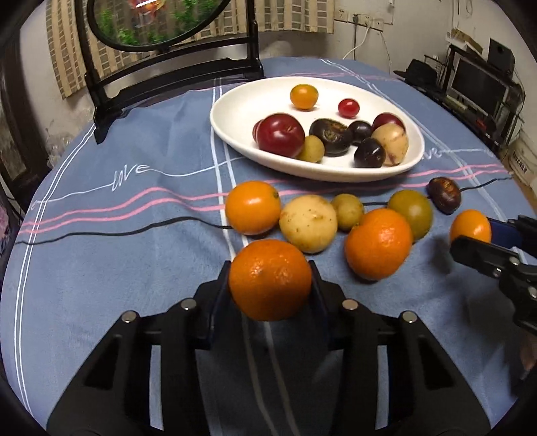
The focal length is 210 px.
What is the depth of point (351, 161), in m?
0.187
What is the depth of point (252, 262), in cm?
9.7
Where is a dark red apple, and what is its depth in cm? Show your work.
Position in the image: (280, 135)
Endpoints: (257, 127), (304, 140)
Span in the image = √((304 − 257)² + (140 − 127)²) = 49 px
Real span ≈ 3.7 cm
Depth = focal length × real span ÷ span in the image = 210 × 3.7 ÷ 49 = 15.9 cm
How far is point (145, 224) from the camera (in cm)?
14.8
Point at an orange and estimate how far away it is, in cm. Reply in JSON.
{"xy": [271, 273], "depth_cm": 9.3}
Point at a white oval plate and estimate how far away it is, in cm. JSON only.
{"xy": [235, 112], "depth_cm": 23.7}
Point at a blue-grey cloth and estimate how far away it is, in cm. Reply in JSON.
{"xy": [269, 379], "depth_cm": 8.7}
